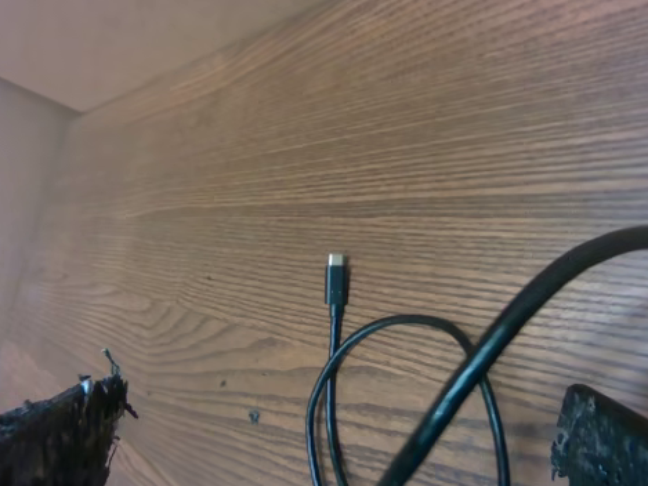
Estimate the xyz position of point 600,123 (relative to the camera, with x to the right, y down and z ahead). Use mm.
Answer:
(121, -52, 189)

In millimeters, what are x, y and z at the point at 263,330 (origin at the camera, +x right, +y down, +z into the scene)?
(-41, 60, 309)

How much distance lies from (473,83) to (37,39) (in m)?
0.525

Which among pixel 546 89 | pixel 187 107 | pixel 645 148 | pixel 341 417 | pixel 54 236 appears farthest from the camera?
pixel 54 236

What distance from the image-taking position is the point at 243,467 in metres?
0.289

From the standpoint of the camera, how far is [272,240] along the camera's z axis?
12.81 inches

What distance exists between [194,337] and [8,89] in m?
0.655

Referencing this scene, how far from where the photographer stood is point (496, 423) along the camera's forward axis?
7.15 inches

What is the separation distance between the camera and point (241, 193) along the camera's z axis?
36.9cm

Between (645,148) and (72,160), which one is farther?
(72,160)

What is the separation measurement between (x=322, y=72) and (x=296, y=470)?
0.270 m

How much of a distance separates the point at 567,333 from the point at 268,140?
261 millimetres

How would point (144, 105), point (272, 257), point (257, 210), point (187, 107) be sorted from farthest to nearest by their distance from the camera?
point (144, 105)
point (187, 107)
point (257, 210)
point (272, 257)

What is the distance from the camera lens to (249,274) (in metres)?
0.336

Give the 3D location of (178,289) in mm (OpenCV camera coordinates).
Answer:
(-127, 41, 400)

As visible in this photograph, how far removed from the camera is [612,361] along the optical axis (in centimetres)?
16.6

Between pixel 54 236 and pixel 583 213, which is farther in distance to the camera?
pixel 54 236

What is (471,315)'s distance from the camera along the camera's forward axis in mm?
209

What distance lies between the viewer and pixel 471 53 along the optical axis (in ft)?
0.804

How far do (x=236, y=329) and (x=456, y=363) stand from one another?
17.4 centimetres

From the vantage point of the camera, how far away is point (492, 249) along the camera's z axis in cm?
21.0

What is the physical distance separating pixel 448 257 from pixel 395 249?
3.3 centimetres

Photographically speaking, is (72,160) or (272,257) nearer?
(272,257)
